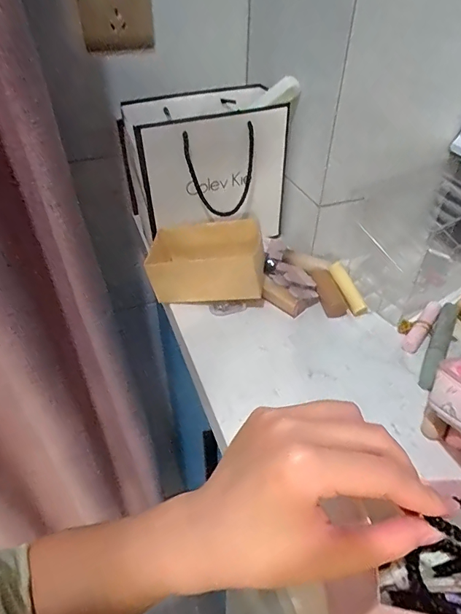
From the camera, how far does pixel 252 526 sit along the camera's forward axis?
0.181 metres

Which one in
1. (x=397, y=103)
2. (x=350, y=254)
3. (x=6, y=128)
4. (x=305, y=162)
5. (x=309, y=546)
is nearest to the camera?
(x=309, y=546)

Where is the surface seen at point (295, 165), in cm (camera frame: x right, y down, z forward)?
(8.4, -18.5, 53.4)

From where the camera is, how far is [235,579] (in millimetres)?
191

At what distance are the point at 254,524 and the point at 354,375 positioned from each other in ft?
0.944

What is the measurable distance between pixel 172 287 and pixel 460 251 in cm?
38.0

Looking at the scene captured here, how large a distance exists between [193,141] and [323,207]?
17.9cm

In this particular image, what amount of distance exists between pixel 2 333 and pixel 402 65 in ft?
2.297

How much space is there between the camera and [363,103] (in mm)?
443

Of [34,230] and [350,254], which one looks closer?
[34,230]

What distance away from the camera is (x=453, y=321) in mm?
470

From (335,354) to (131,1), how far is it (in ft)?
1.621

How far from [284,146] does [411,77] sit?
15.6 cm

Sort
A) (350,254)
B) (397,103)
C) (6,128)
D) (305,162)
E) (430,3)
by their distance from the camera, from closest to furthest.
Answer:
(6,128)
(430,3)
(397,103)
(305,162)
(350,254)

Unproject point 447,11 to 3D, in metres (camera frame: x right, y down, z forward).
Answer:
(0.219, -0.298, 0.413)

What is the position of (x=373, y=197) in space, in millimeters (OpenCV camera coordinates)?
(189, -145, 539)

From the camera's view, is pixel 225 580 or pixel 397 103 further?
pixel 397 103

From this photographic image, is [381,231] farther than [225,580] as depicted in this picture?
Yes

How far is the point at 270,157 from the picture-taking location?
520 millimetres

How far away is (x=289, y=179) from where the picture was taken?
1.785 ft

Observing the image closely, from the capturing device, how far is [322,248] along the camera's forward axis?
1.823 feet

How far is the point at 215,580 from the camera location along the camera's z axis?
0.641ft

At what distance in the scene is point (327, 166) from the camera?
1.572 feet
